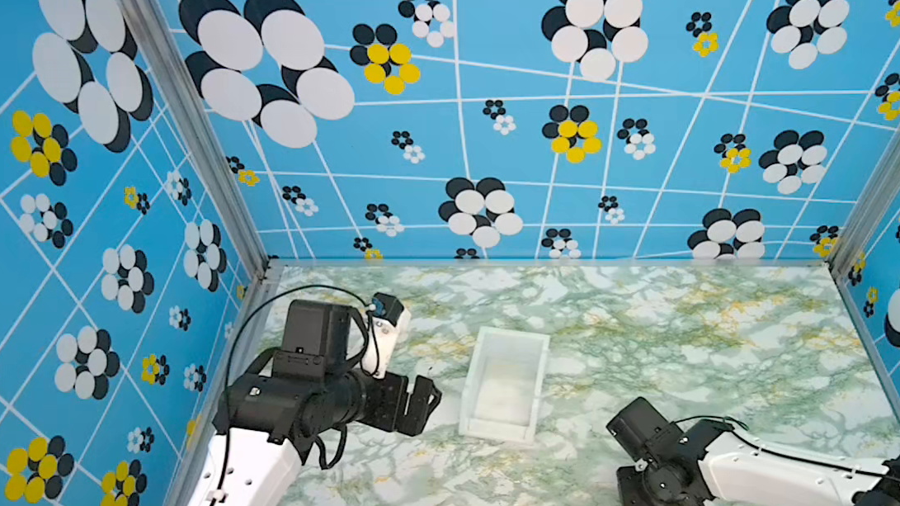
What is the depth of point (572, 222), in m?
1.21
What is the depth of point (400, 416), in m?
0.68
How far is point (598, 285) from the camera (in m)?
1.20
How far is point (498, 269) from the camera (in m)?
1.22
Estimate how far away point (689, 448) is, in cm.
65.5
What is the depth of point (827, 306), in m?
1.15
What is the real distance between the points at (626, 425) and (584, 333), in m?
0.38
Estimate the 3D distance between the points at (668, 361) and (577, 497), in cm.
30.7
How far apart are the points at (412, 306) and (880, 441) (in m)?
0.83
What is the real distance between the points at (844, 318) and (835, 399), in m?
0.20
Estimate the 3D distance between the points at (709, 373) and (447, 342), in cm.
46.7
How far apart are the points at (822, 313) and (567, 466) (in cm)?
58.7
